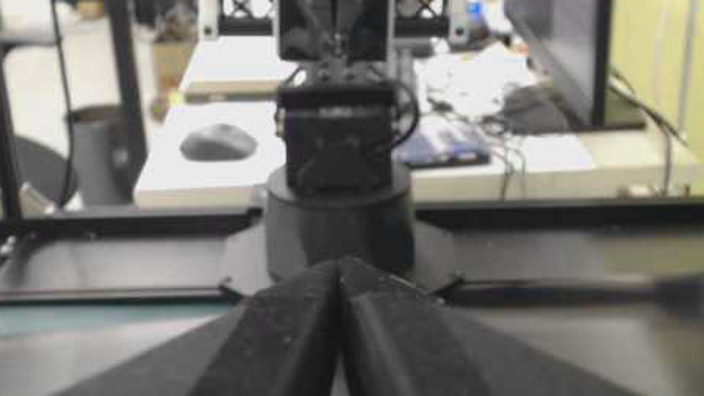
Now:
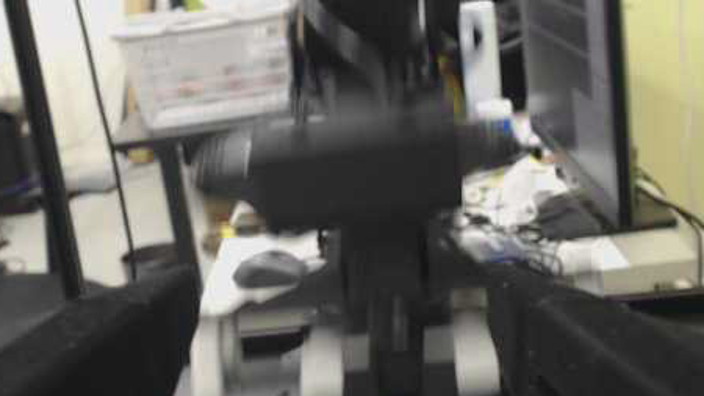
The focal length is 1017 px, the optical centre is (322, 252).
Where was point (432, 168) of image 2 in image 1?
moved
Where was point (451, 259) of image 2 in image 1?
moved
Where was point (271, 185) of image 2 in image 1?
moved
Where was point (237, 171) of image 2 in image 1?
moved
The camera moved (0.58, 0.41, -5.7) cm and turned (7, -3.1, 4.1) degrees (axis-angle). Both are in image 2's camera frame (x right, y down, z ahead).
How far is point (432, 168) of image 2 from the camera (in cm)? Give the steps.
In image 1: it moved, so can't triangulate
Depth by eye ≈ 33.9 cm
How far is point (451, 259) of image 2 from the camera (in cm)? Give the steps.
In image 1: it moved, so can't triangulate
Depth by eye ≈ 38.0 cm
